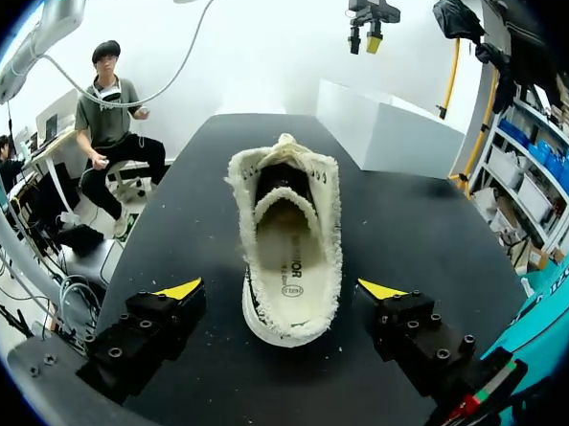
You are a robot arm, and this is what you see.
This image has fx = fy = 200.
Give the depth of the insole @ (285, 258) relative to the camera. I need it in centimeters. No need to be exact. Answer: 18 cm.
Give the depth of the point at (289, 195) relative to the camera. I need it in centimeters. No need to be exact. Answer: 16 cm.
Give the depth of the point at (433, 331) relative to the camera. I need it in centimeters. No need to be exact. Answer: 5 cm.
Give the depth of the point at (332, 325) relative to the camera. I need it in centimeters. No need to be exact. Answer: 15 cm.
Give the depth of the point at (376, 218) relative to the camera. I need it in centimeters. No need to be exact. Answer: 27 cm.
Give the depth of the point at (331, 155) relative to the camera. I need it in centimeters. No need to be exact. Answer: 41 cm.
